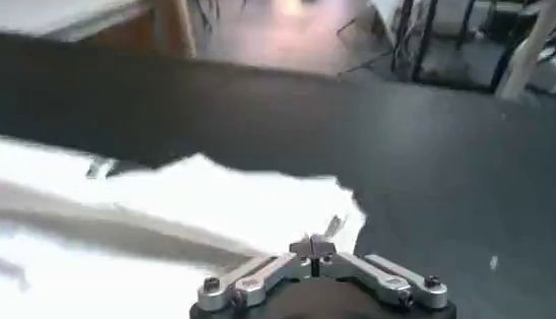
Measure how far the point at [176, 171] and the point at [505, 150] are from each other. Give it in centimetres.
38.0
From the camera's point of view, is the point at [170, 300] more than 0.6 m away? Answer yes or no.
No.
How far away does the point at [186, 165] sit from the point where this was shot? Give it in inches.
14.3
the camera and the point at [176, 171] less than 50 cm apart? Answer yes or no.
Yes.
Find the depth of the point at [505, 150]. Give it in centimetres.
38.0
